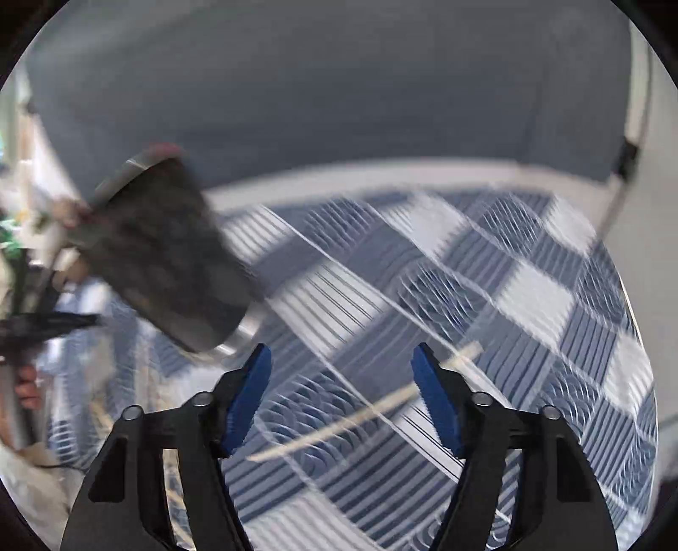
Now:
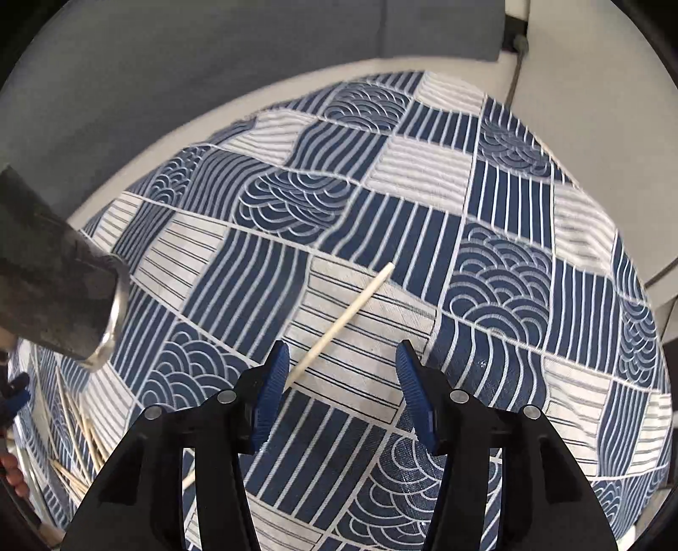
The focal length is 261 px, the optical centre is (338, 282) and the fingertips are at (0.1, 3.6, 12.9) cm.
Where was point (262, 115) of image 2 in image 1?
[420, 197]
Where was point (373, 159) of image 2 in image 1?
[502, 276]
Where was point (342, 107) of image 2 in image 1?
[488, 216]
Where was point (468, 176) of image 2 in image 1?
[565, 316]
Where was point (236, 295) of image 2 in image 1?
[387, 365]
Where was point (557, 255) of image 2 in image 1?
[603, 391]
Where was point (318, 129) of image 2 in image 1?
[467, 234]
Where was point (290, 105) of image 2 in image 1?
[444, 195]
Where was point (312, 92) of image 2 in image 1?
[463, 187]
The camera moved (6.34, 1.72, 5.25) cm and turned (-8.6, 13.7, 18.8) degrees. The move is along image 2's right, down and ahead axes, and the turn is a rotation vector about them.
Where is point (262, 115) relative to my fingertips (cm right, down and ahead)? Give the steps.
In image 1: (420, 197)
Lens distortion: too large to triangulate
Estimated depth ~ 22.7 cm
Right of the camera ~ -8.1 cm
Down from the camera ~ -17.7 cm
Offset = (right, down, depth) - fingertips = (-8.1, -17.7, 22.7) - (0.1, 3.6, 12.9) = (-8.2, -21.3, 9.8) cm
Between the fingers? no
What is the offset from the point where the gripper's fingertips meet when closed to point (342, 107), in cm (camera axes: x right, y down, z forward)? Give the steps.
In image 1: (488, 216)
Lens distortion: too large to triangulate
Estimated depth ~ 21.2 cm
Right of the camera ~ 0.4 cm
Down from the camera ~ -17.0 cm
Offset = (right, down, depth) - fingertips = (0.4, -17.0, 21.2) - (0.1, 3.6, 12.9) = (0.3, -20.6, 8.3) cm
Between the fingers? no
